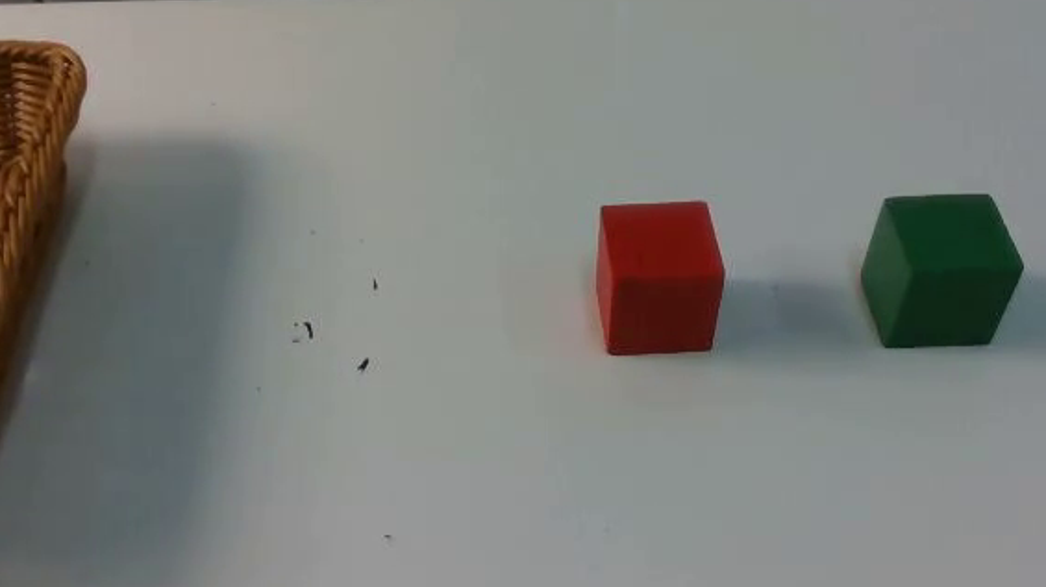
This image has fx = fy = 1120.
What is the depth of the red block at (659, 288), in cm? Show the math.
True size ~ 6.6 cm
Edges: (656, 205), (663, 353)
Size in pixels = sqrt((663 - 656)**2 + (353 - 205)**2) = 148 px
Distance from the camera = focal length * true size / size in pixels = 1120 * 6.6 / 148 = 49.9 cm
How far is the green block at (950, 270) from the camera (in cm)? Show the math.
True size ~ 7.0 cm
Edges: (861, 273), (1022, 268)
Size in pixels = sqrt((1022 - 861)**2 + (273 - 268)**2) = 161 px
Distance from the camera = focal length * true size / size in pixels = 1120 * 7.0 / 161 = 48.7 cm
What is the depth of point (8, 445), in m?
0.488
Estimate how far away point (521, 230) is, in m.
0.571
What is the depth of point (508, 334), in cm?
52.4
